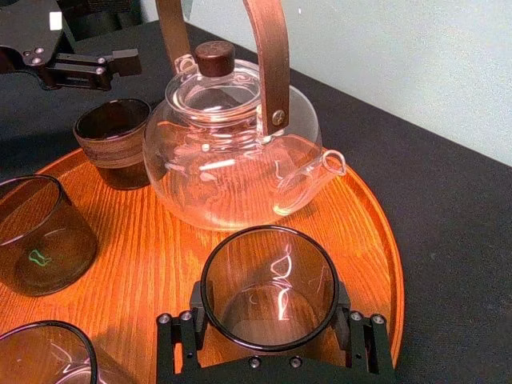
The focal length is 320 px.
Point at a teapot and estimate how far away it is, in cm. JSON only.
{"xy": [237, 159], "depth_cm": 20.7}
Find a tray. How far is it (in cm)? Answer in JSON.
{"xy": [146, 268], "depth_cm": 23.2}
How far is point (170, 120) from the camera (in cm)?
22.3
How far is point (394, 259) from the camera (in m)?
0.209
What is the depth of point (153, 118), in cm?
24.0
